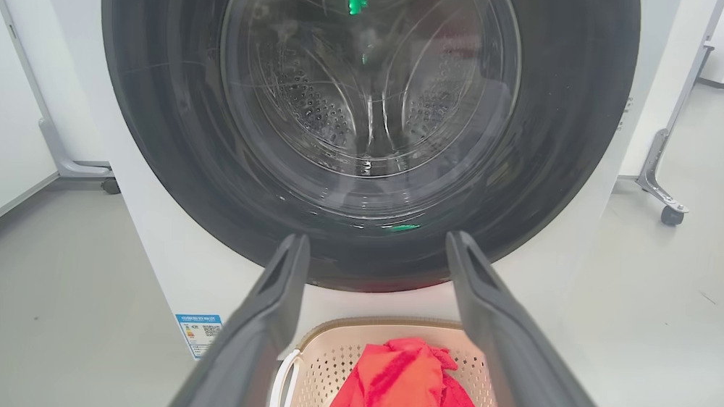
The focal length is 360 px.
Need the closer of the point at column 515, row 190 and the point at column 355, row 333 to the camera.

point at column 515, row 190

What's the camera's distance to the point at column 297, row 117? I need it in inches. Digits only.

16.0

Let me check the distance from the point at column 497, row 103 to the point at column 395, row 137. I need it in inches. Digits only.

4.6

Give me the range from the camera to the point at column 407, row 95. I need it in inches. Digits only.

15.5

